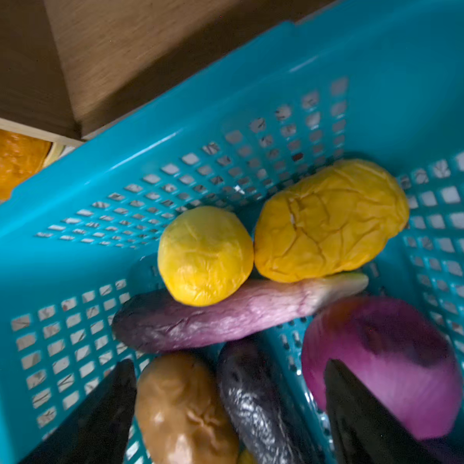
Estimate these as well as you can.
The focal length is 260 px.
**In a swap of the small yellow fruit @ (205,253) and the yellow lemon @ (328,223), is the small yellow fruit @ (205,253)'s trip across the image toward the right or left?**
right

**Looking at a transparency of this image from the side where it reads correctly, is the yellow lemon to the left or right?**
right

